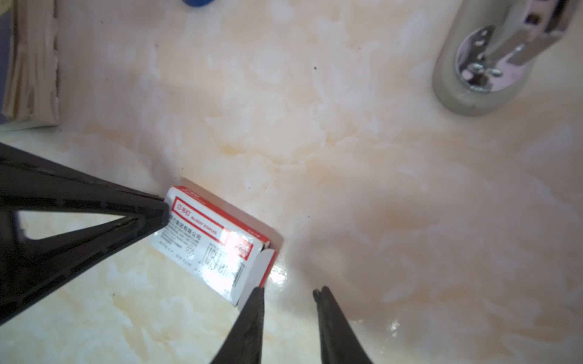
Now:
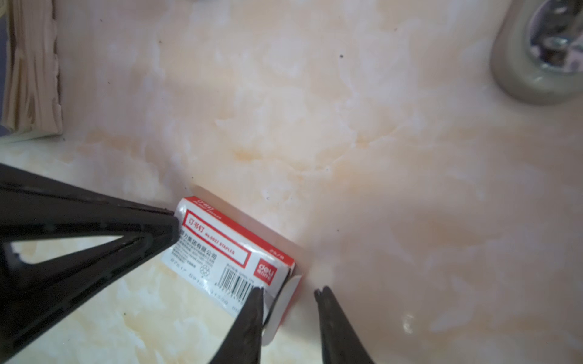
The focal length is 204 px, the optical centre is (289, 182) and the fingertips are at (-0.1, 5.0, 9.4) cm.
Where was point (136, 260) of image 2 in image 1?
[130, 238]
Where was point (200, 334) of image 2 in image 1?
[185, 311]
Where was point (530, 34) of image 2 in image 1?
[458, 61]
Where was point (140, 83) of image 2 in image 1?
[136, 82]
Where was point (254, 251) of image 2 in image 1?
[234, 231]
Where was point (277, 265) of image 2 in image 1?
[253, 242]
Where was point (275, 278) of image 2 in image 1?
[252, 253]
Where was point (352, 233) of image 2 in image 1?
[321, 219]
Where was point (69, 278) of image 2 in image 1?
[69, 250]
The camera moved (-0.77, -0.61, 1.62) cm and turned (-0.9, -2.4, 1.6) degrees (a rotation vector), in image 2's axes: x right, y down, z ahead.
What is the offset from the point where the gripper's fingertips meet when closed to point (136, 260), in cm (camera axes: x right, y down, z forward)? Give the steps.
Match in image 1: (130, 238)
Lens distortion: small, but non-square pixels can throw off triangulation
Estimated depth ≈ 10.3 cm
Right of the camera ≈ -7.7 cm
Down from the camera ≈ 3.7 cm
Offset = (right, down, depth) - fingertips = (-7.7, 3.7, 10.3) - (-0.1, 5.0, 9.4) = (-7.6, -1.3, 0.9) cm
Between the fingers? no
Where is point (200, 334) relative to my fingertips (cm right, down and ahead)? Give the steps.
Match in image 1: (185, 311)
Lens distortion: small
Without the rotation = (185, 311) rotated by (0.9, 2.4, -1.6) degrees = (200, 307)
Shift in y = 307 - 334 = -27 px
Pixels from centre = 307 - 182 = 125 px
Depth = (focal length * move down - pixels from centre * move ahead) / shift = (204 * (-0.61) - 125 * 1.62) / (-27) = (-124.44 - 202.5) / (-27) = -326.94 / (-27) = 12.1 cm
Right of the camera ≈ -5.3 cm
Down from the camera ≈ 8.5 cm
Offset = (right, down, depth) - fingertips = (-5.3, 8.5, 12.1) - (-0.1, 5.0, 9.4) = (-5.2, 3.5, 2.7) cm
Between the fingers? no
